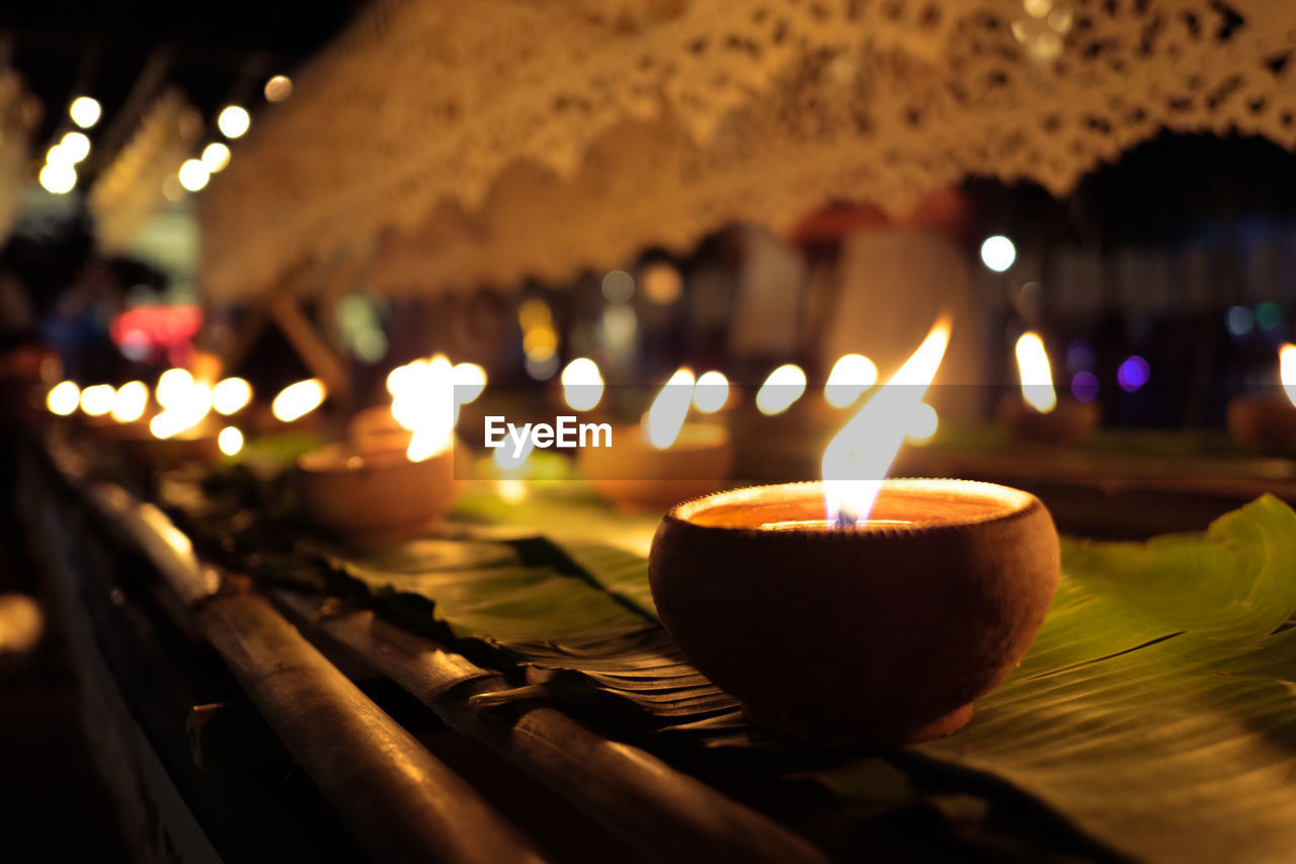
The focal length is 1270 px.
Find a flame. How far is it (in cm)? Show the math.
Pixel: (878, 435)
Edges: (828, 523), (945, 320)
Size in pixels = √((945 - 828)² + (523 - 320)²) = 234 px
Real size ≈ 5.1 cm
Distance = focal length · real size / size in pixels = 1270 · 5.1 / 234 = 27.7 cm
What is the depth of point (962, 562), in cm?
24.4
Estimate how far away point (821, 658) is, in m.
0.25
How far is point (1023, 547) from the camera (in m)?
0.25
